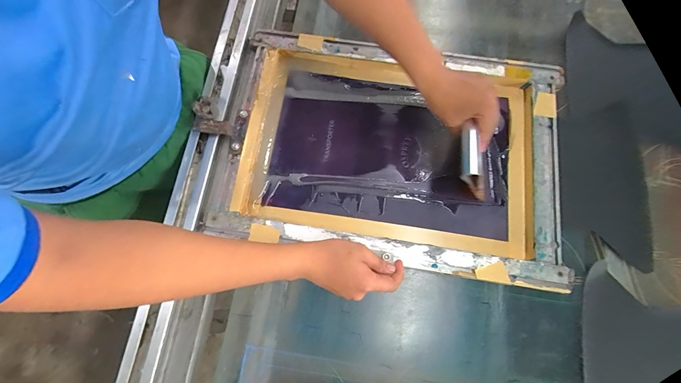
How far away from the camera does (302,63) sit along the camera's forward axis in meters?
0.559

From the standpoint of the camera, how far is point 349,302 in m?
0.469

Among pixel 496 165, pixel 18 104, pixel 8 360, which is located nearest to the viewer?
pixel 18 104

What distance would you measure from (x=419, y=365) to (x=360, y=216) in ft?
0.796

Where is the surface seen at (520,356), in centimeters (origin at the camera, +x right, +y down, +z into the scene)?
(27.0, 24.7, 44.1)

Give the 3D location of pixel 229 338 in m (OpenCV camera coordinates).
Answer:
(-0.172, 0.229, 0.457)

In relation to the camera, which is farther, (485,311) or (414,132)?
(414,132)

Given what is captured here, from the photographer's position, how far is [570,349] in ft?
1.448

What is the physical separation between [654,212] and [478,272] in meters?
0.415

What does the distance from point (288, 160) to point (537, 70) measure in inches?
19.17

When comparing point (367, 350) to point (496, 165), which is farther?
point (496, 165)

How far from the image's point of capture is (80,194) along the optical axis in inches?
16.00

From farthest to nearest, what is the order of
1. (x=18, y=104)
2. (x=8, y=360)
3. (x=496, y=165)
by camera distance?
(x=8, y=360) > (x=496, y=165) > (x=18, y=104)

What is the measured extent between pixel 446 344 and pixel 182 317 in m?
0.411

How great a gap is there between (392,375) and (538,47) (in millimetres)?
648

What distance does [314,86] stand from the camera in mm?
562

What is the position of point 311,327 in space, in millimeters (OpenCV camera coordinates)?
(-46, 213, 461)

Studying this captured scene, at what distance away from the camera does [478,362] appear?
1.454 ft

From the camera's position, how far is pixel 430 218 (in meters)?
0.499

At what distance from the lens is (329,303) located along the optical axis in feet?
1.540

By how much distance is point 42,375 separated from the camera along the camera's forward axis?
1131mm

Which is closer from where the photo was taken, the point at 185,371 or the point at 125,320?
the point at 185,371

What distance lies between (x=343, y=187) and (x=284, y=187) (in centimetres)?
10.2
